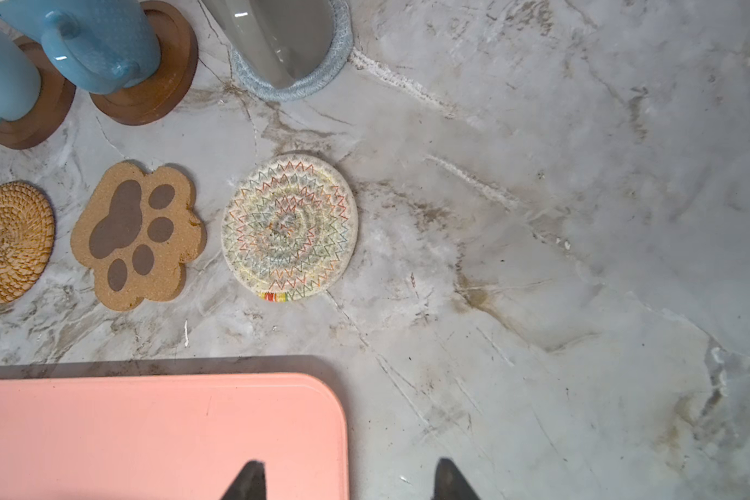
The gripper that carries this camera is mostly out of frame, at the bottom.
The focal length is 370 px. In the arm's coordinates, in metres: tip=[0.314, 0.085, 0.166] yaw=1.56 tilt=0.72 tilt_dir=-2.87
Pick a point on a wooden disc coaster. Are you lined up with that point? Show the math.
Wooden disc coaster: at (31, 115)
Where the gripper would land if lowered straight down: (406, 407)
Gap right in the picture ~ -0.343 m
Gap up in the picture ~ 0.234 m
Picture right, in the arm's axes = (cos(yaw), sin(yaw)) = (cos(1.56), sin(1.56)) = (0.011, 1.000)
Picture up, in the arm's axes = (-sin(yaw), cos(yaw)) = (-1.000, 0.011)
Move = gap right * picture right + gap up * picture up = -0.343 * (0.011, 1.000) + 0.234 * (-1.000, 0.011) = (-0.238, -0.340) m
Goal = tip + move = (0.314, 0.085) + (-0.238, -0.340) = (0.076, -0.255) m
Length of the move = sqrt((-0.238)**2 + (-0.340)**2) = 0.415 m
Lined up (within 0.02 m)? 0.415 >= 0.02, so no
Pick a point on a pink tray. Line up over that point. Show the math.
Pink tray: at (60, 428)
Where the gripper would land if lowered straight down: (406, 407)
Gap right in the picture ~ -0.275 m
Gap up in the picture ~ -0.024 m
Picture right, in the arm's axes = (cos(yaw), sin(yaw)) = (cos(1.56), sin(1.56)) = (0.011, 1.000)
Picture up, in the arm's axes = (-sin(yaw), cos(yaw)) = (-1.000, 0.011)
Move = gap right * picture right + gap up * picture up = -0.275 * (0.011, 1.000) + (-0.024) * (-1.000, 0.011) = (0.021, -0.275) m
Goal = tip + move = (0.314, 0.085) + (0.021, -0.275) = (0.335, -0.190) m
Length of the move = sqrt(0.021**2 + (-0.275)**2) = 0.276 m
Already lined up (within 0.02 m)? 0.276 >= 0.02, so no
